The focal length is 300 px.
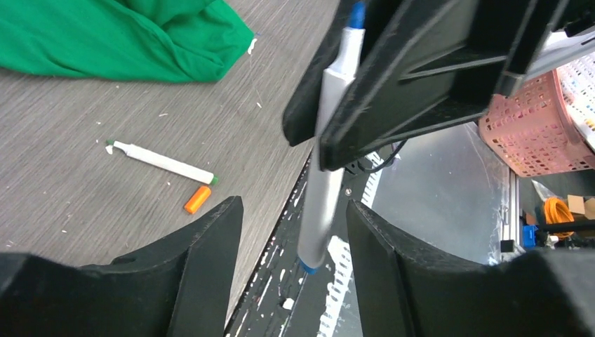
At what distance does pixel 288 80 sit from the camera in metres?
0.443

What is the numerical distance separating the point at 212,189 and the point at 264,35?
0.811 feet

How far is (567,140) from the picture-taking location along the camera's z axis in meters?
0.642

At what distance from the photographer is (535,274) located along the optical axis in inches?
1.42

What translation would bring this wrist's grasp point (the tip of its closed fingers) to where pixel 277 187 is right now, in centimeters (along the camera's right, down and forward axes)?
(-2.3, 0.3, 23.5)

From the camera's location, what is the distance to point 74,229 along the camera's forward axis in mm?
258

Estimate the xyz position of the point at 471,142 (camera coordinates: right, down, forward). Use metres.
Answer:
(0.415, -0.065, 0.716)

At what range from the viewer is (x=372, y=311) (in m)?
0.098

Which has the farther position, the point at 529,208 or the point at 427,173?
the point at 529,208

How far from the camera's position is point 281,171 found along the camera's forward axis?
39.4 cm

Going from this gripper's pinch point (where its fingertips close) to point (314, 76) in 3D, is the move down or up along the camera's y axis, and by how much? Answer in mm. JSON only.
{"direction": "up", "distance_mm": 49}

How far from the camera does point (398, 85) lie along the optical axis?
0.098 m

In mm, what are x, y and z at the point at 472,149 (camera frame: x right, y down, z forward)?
(413, -48, 710)

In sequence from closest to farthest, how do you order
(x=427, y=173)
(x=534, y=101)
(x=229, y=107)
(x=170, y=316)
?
(x=170, y=316), (x=229, y=107), (x=427, y=173), (x=534, y=101)

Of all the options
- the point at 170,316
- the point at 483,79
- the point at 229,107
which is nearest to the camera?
the point at 170,316

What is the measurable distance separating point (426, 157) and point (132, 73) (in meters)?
0.514

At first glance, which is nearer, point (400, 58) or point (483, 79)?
point (400, 58)

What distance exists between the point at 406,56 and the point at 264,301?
30.8cm

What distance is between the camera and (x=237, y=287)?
32.2 cm

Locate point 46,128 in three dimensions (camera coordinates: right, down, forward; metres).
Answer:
(-0.222, -0.037, 0.265)

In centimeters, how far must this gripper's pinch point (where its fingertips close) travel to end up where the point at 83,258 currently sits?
21.6

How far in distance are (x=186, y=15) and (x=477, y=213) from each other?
0.652m

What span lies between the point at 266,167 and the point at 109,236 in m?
0.184

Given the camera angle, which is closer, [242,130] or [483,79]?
[483,79]

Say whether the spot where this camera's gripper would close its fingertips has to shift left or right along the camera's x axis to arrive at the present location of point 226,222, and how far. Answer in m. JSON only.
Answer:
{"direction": "left", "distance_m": 0.025}

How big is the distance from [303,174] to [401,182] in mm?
208

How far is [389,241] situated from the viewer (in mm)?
90
